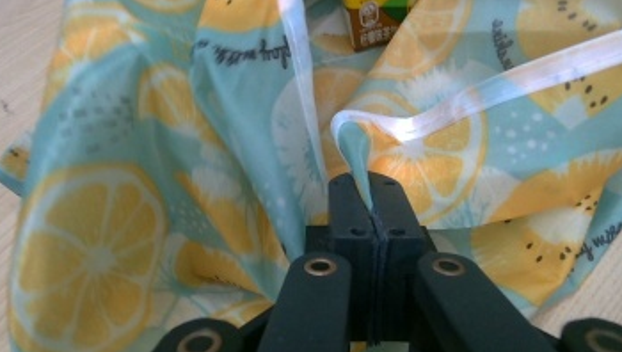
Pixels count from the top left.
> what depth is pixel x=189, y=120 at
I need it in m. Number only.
0.121
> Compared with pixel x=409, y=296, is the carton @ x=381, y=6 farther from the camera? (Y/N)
Y
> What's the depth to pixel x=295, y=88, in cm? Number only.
10.7
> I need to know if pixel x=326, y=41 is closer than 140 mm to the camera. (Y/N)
N
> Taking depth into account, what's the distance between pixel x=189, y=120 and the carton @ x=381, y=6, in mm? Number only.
90
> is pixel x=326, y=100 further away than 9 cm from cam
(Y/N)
Y
